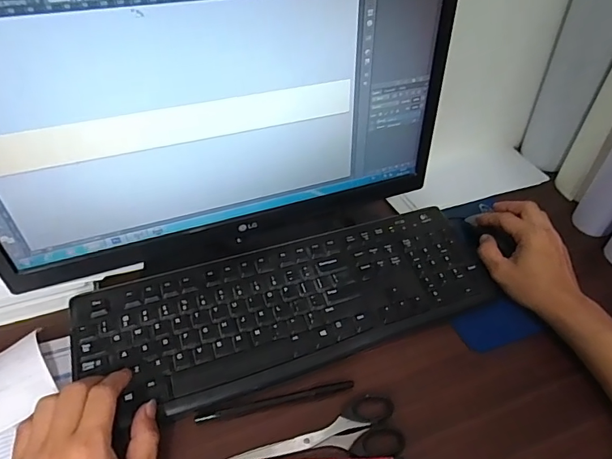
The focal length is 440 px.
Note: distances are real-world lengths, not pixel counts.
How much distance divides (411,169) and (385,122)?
0.263 ft

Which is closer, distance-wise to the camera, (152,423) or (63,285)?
(152,423)

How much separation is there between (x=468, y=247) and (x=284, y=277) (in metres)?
0.23

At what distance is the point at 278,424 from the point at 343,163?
0.27 metres

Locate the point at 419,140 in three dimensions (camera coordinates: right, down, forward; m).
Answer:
(0.127, -0.098, 0.484)

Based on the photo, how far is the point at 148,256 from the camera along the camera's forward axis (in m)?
0.52

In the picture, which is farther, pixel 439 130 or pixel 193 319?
pixel 439 130

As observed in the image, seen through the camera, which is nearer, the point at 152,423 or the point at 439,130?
the point at 152,423

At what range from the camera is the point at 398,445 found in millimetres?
386

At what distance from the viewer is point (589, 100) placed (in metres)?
0.58

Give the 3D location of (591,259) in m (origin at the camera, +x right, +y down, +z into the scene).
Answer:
(0.397, 0.041, 0.584)

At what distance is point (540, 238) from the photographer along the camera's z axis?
1.542ft

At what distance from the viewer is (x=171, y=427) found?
1.309 ft

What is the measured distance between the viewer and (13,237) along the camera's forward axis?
1.270ft

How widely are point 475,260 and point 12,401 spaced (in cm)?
48.3

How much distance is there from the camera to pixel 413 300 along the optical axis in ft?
1.55

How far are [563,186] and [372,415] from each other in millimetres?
478

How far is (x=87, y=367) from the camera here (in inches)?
16.47

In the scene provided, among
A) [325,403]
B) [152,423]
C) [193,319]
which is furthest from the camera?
[193,319]

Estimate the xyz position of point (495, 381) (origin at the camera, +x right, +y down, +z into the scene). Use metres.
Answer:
(0.194, 0.155, 0.434)

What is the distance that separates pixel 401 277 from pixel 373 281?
0.109 feet

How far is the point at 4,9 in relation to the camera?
0.958ft

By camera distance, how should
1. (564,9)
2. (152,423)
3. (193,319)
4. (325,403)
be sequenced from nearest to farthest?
(152,423) → (325,403) → (193,319) → (564,9)
